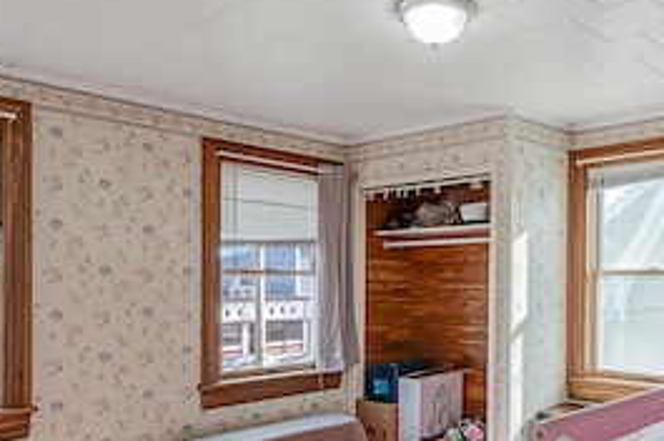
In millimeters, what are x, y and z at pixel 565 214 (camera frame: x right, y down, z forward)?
(1591, -35, 4308)

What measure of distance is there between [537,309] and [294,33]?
229 centimetres

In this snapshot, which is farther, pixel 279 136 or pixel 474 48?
pixel 279 136

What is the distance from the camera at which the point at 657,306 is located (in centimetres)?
388

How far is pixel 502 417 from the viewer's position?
152 inches

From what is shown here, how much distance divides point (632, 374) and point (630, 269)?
2.23 feet

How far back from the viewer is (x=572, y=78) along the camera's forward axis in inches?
131

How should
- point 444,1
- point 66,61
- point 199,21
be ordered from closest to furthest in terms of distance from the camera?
point 444,1
point 199,21
point 66,61

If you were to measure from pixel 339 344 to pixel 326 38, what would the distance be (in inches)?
96.9

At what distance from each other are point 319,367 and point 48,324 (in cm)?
181

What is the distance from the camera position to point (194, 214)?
423cm

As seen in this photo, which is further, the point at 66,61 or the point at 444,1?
the point at 66,61

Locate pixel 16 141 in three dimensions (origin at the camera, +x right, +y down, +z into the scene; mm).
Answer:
(-1553, -375, 3652)

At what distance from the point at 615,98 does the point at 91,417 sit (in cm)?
342

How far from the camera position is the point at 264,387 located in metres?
4.44

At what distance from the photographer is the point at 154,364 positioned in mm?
4006

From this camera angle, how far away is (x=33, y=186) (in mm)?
3681

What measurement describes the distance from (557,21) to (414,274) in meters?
3.13

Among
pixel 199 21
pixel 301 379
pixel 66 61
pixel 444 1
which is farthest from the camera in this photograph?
pixel 301 379

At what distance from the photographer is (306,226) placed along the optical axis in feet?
15.8

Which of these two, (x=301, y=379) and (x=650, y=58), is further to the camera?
(x=301, y=379)

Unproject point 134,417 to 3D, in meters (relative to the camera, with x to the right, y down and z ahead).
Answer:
(-1.10, 1.14, 3.91)

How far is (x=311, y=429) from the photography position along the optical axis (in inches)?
165
